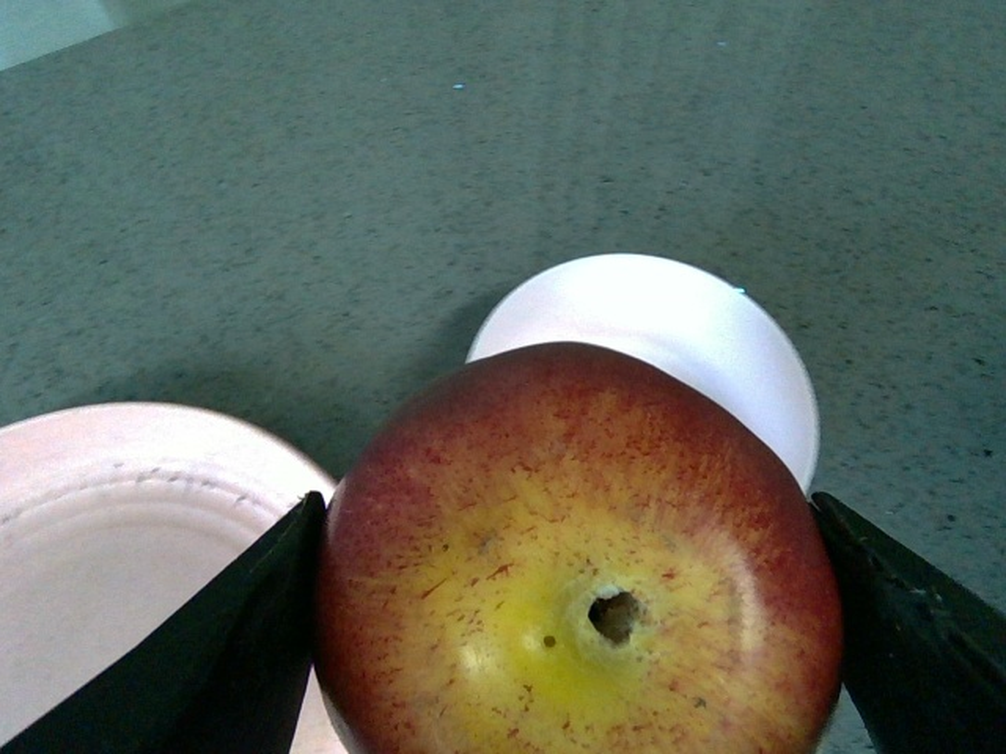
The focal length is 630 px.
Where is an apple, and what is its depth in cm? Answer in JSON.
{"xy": [571, 561], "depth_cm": 7.1}
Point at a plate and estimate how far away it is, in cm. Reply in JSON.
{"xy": [657, 310], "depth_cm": 24.6}
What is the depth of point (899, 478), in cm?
24.9
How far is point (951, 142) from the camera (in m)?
0.336
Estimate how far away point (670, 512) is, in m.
0.072
